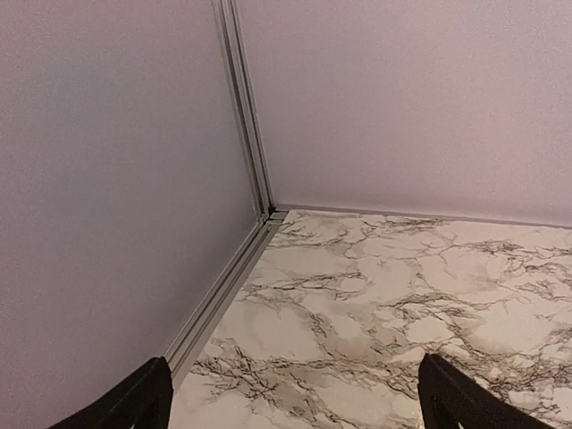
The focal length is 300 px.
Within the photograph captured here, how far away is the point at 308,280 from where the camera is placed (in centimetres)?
43.1

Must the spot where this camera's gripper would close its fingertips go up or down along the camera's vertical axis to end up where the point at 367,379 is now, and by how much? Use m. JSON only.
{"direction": "down", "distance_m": 0.117}

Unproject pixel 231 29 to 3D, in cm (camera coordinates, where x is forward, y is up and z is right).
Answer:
(46.9, 34.8, -11.0)

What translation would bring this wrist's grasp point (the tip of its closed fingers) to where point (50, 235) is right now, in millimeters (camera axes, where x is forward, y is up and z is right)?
(139, 39, -237)

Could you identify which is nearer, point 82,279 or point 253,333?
point 82,279

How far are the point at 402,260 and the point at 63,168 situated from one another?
1.492 feet

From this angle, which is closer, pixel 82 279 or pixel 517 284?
pixel 82 279

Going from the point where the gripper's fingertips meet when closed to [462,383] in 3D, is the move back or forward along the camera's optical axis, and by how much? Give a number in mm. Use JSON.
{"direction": "back", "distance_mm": 25}

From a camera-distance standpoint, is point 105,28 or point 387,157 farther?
point 387,157

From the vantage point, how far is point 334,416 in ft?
0.85

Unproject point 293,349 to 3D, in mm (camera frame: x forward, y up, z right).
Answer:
(335, -152, 3)

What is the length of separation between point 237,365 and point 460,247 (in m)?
0.37

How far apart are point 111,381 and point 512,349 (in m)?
0.48

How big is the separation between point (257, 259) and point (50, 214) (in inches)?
13.10

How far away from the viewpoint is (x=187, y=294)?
1.429 feet

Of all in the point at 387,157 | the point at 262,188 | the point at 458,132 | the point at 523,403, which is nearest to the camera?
the point at 523,403

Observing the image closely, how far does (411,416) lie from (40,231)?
404mm

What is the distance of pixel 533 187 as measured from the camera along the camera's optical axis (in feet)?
1.41

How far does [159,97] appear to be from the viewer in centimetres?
36.0

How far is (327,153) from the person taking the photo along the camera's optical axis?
0.55 m

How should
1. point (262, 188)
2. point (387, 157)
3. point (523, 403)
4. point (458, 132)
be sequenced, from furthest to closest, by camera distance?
1. point (262, 188)
2. point (387, 157)
3. point (458, 132)
4. point (523, 403)

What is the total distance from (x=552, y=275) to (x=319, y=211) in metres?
0.43

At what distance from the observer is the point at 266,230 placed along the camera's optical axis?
0.58 meters

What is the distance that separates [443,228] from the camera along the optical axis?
478 mm

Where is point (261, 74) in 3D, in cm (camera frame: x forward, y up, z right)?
(51.1, 26.9, -5.5)

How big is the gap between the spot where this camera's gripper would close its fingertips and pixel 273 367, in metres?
0.25

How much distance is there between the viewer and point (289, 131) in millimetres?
556
